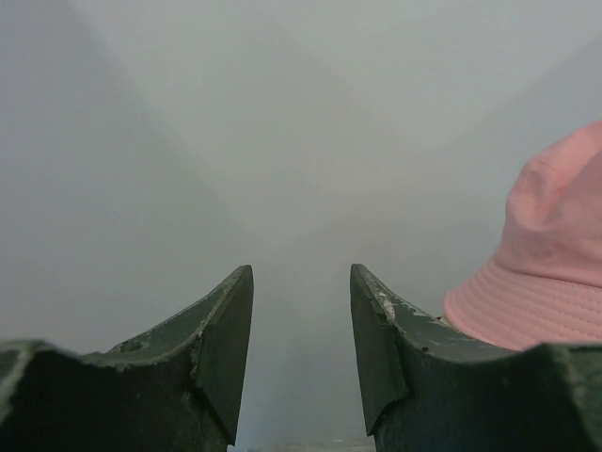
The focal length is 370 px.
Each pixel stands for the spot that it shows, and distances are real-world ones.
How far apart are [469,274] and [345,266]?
0.204 metres

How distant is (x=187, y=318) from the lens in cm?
9.5

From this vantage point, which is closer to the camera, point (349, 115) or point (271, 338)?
point (349, 115)

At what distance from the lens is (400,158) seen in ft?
1.622

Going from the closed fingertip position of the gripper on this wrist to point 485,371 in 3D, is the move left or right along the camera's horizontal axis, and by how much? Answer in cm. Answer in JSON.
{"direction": "right", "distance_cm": 2.4}

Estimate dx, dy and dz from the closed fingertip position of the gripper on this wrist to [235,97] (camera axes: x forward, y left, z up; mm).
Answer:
(292, 84, 173)

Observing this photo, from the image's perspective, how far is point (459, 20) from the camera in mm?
460

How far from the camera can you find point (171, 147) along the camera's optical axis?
446 mm

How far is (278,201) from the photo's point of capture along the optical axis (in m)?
0.483

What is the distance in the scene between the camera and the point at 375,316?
96 millimetres

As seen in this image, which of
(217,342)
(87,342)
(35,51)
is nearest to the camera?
(217,342)

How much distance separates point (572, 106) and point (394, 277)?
1.181 feet

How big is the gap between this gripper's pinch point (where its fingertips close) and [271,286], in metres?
0.372

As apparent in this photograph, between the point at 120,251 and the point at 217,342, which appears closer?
the point at 217,342

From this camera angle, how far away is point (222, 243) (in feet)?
1.594

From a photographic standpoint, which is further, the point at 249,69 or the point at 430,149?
the point at 430,149

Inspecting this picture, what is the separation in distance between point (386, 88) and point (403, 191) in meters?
0.138

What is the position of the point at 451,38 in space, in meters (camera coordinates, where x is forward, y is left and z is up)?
(0.464, -0.184, 0.239)

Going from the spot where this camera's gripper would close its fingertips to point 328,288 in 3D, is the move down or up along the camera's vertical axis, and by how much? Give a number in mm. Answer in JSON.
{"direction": "down", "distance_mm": 71}

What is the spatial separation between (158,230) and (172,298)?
0.096 m

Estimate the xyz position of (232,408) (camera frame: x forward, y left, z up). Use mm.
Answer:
(105, 21, -53)

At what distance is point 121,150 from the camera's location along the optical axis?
439 millimetres

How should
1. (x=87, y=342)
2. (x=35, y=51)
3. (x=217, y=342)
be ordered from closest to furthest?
1. (x=217, y=342)
2. (x=35, y=51)
3. (x=87, y=342)

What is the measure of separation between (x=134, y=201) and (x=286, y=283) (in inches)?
8.83

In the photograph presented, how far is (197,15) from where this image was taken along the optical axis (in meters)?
0.412

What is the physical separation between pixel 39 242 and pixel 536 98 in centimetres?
69.2

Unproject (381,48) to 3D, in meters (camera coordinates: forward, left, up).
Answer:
(0.450, -0.092, 0.218)
